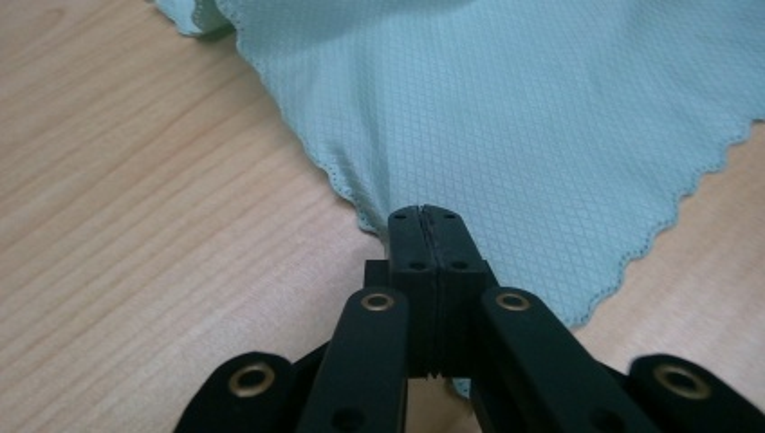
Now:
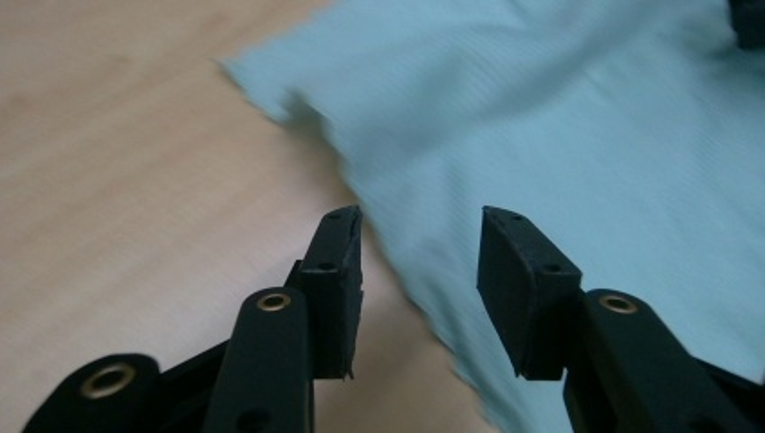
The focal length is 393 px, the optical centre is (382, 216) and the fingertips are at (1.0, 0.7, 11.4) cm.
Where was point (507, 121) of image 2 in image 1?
[428, 6]
